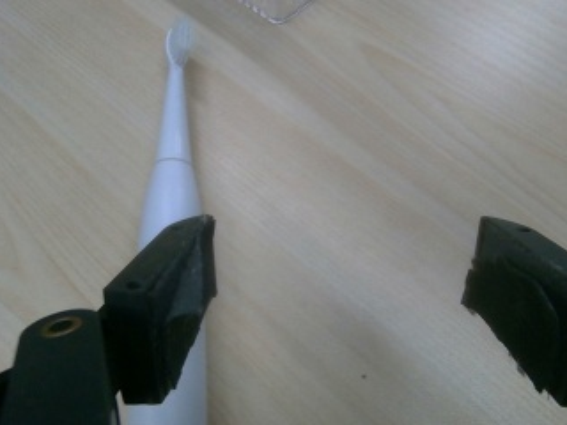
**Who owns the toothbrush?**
I can't tell who owns it from the photo.

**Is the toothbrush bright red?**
No, it's white.

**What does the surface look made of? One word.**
Wood

**Determine whether pixel (495, 268) or the toothbrush at (170, 177) is closer to the camera. Answer in JSON.**
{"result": "pixel (495, 268)"}

**Based on this photo, what's the distance between the toothbrush at (170, 177) and the table at (427, 133)? I need it in millimetres. Roughly is fine. Answer in JSON.**
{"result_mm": 124}

